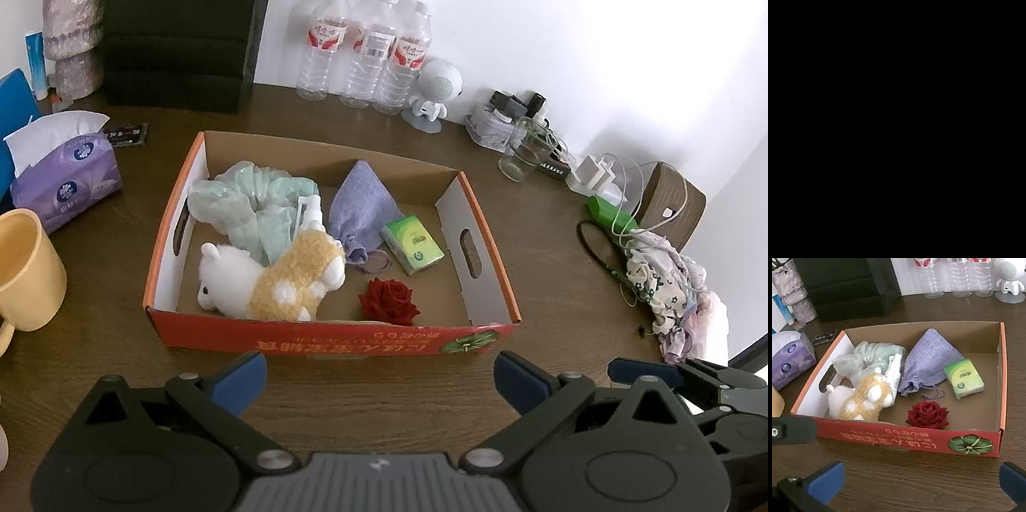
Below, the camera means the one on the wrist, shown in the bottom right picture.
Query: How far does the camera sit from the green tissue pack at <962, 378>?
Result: 0.392 m
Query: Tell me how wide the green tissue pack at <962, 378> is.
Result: 0.053 m
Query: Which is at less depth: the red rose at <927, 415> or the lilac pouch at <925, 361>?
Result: the red rose
